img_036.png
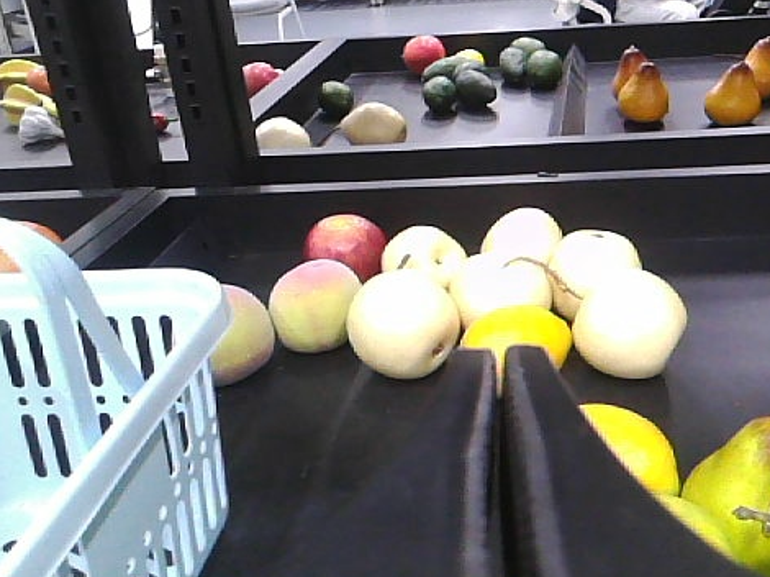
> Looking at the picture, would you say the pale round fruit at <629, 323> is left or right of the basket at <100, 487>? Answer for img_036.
Right
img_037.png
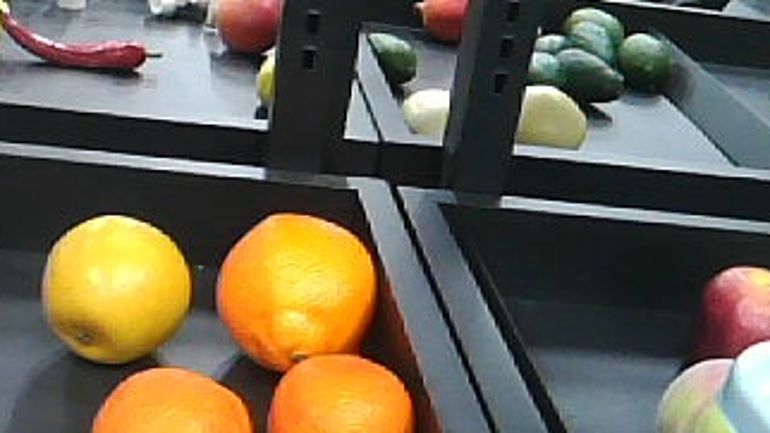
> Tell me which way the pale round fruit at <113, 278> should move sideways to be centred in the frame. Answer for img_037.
Right
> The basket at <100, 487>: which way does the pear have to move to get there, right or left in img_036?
Left
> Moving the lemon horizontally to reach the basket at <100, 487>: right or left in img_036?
Left
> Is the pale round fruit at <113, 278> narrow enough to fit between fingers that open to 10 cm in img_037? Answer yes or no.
Yes
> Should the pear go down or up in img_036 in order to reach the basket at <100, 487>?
Down
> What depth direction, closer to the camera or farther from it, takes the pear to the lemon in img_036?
Closer
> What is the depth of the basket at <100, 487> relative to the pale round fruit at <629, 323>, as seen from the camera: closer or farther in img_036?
Closer
